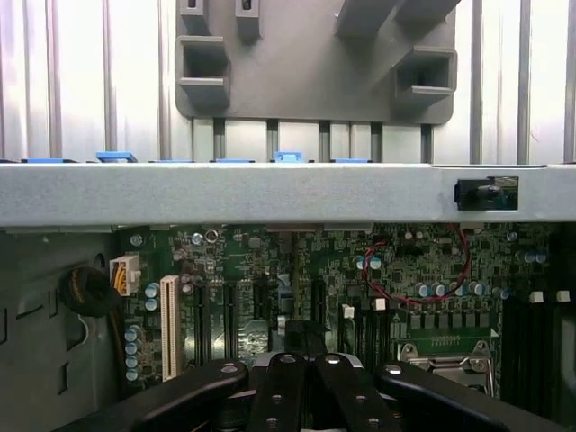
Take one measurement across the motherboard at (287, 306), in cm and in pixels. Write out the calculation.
True size ≈ 27.4 cm
Opposite edges: (124, 304), (502, 310)
Apparent size = √((502 − 124)² + (310 − 304)²) = 378 px
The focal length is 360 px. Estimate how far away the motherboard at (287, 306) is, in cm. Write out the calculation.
Distance from the camera = focal length × true size ÷ apparent size = 360 × 27.4 ÷ 378 = 26.1 cm
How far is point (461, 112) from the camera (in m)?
0.276
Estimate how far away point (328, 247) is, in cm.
25.2
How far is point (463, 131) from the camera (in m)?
0.276
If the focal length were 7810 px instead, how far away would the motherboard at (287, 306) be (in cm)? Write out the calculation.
Distance from the camera = focal length × true size ÷ apparent size = 7810 × 27.4 ÷ 378 = 566.1 cm
